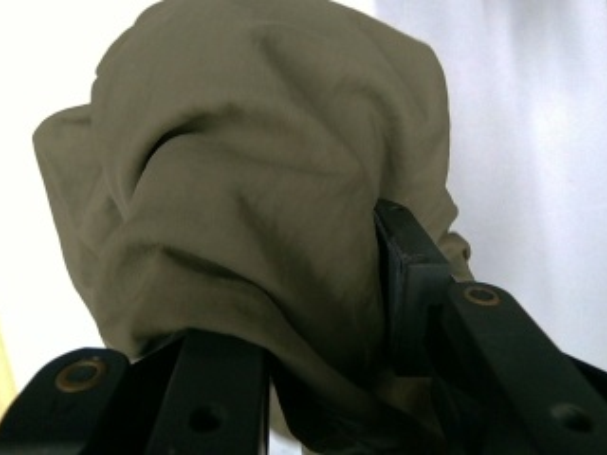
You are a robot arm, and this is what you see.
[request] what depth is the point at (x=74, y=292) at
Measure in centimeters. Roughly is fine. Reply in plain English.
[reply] In camera coordinates, the point at (x=74, y=292) has a depth of 34 cm.
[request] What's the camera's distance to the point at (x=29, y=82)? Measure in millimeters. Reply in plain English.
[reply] The point at (x=29, y=82) appears at a camera distance of 320 mm.
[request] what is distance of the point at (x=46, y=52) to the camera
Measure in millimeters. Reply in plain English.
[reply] The estimated depth of the point at (x=46, y=52) from the camera is 315 mm.
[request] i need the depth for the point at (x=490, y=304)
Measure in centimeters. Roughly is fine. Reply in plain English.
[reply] The distance from the camera to the point at (x=490, y=304) is 7 cm.
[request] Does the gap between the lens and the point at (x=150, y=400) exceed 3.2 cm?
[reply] yes
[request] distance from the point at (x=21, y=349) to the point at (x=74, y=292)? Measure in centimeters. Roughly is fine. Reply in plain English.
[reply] Straight-line distance, the point at (x=21, y=349) to the point at (x=74, y=292): 8 cm.
